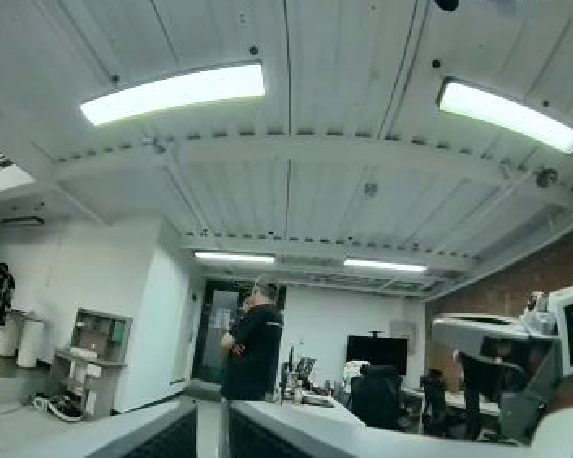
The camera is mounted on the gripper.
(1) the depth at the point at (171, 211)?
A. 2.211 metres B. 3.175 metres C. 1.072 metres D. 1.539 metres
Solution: B.
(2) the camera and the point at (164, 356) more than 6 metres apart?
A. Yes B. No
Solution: B.
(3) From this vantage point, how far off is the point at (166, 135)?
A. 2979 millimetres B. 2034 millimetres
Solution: B.
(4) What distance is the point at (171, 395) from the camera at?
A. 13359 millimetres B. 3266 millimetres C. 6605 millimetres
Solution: B.
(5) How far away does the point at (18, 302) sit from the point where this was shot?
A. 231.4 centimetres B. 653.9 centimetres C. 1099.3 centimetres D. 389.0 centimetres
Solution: A.
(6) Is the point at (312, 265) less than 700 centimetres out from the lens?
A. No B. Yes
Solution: B.
